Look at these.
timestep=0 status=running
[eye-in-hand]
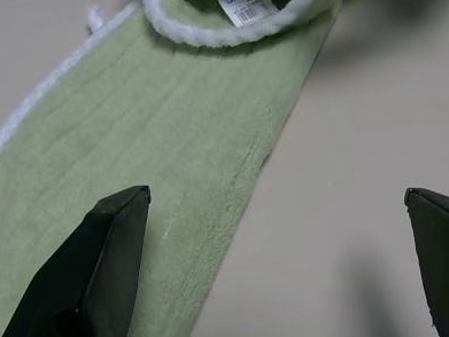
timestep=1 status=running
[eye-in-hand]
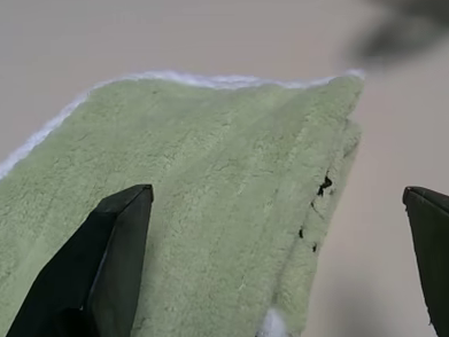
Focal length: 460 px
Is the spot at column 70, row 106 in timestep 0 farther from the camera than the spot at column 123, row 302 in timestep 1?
Yep
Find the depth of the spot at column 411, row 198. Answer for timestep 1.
11.7 centimetres
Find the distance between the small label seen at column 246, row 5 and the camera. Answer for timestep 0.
24.1 centimetres
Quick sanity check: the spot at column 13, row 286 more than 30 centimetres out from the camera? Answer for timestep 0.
Nope
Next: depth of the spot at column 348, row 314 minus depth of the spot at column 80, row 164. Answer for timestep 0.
-4.7 centimetres
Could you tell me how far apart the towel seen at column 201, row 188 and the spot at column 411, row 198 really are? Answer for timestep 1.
8.9 centimetres
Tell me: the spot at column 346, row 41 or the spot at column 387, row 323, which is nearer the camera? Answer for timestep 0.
The spot at column 387, row 323
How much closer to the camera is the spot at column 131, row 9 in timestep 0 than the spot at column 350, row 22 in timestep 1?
5.3 centimetres
